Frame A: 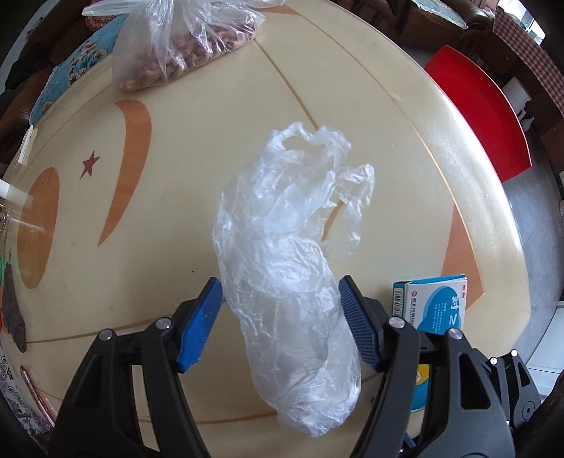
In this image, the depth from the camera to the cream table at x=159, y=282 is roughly 14.4 cm.
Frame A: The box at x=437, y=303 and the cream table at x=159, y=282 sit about 20.2 cm from each other.
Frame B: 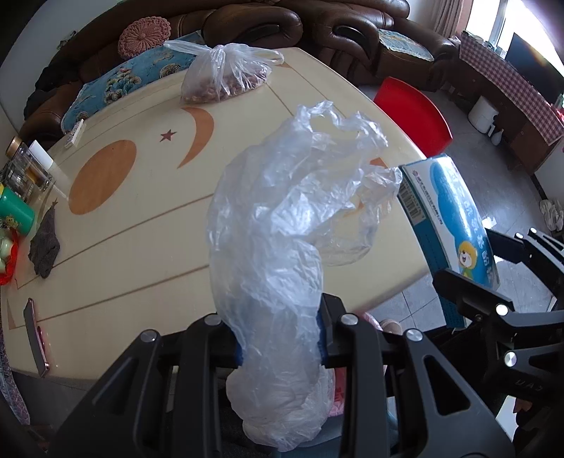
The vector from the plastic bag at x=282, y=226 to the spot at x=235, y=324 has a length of 3.8 cm.
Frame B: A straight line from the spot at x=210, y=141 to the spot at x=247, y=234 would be 33.8 cm long.
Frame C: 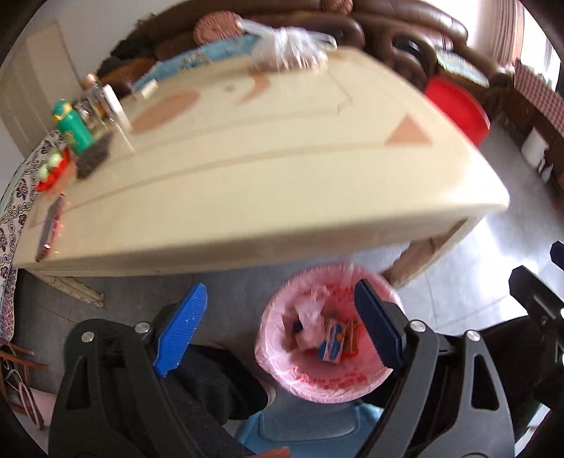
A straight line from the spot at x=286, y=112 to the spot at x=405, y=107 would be 23.9 cm long.
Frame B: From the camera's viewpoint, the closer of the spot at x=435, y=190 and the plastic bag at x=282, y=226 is the plastic bag at x=282, y=226.
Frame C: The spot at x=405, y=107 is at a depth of 32.7 cm.
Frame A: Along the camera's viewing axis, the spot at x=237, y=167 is 16.2 cm out.
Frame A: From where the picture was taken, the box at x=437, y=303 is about 11.2 cm away.
